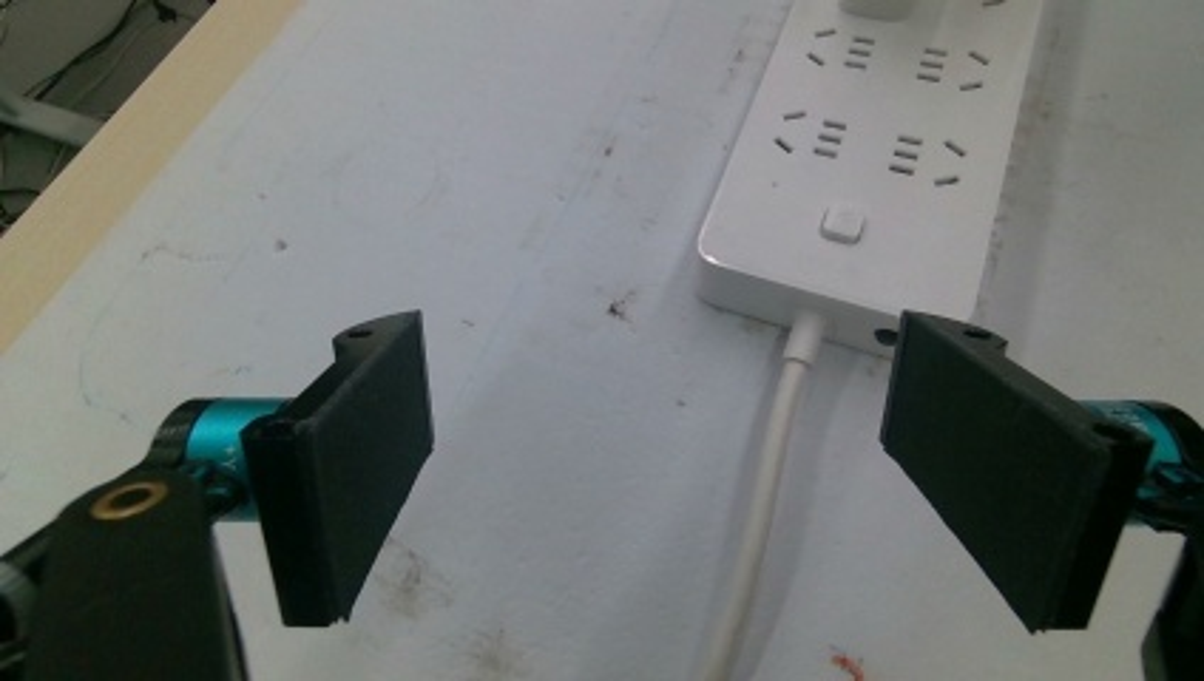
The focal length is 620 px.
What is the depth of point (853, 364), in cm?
20.8
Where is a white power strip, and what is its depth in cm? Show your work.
Location: (850, 219)
Edge pixels: (744, 128), (999, 186)
Size in pixels = sqrt((999 - 744)^2 + (186 - 128)^2) = 262 px
Real size ≈ 8.4 cm
Distance from the camera = focal length * real size / size in pixels = 620 * 8.4 / 262 = 19.9 cm
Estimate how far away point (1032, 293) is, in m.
0.208
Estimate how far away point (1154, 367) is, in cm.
19.3
